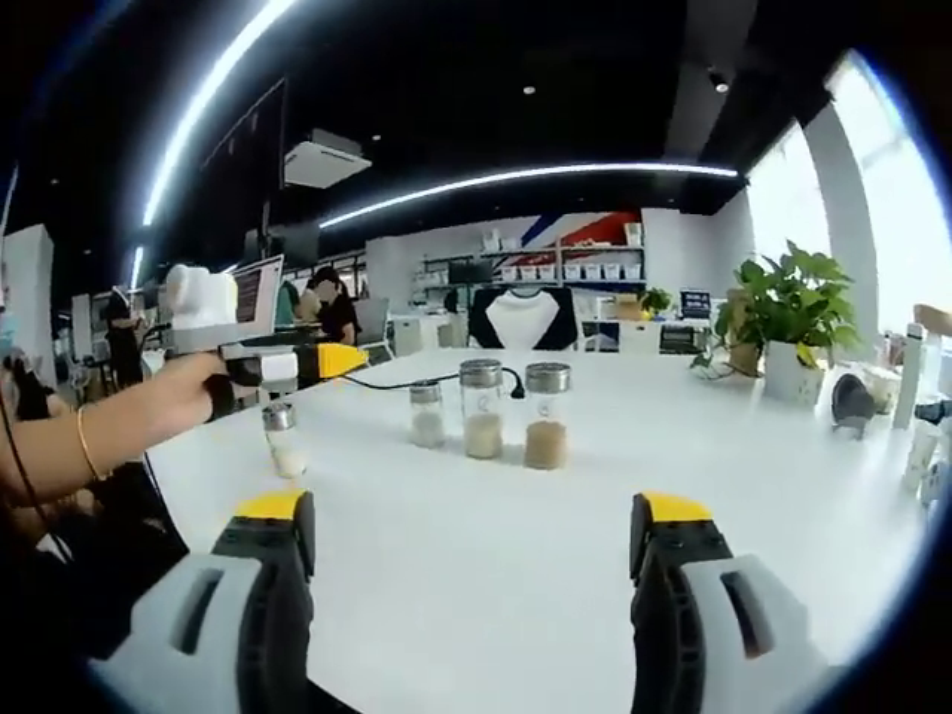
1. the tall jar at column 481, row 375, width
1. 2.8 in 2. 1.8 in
2
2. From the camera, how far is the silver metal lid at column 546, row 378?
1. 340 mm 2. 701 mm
1
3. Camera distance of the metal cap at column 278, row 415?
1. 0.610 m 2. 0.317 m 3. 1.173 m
2
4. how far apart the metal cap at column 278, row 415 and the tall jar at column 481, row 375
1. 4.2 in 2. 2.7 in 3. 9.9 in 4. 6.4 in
3
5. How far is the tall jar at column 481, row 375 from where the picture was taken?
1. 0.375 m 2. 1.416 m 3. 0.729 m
1
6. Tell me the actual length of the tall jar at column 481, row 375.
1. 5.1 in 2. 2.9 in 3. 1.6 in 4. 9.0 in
1
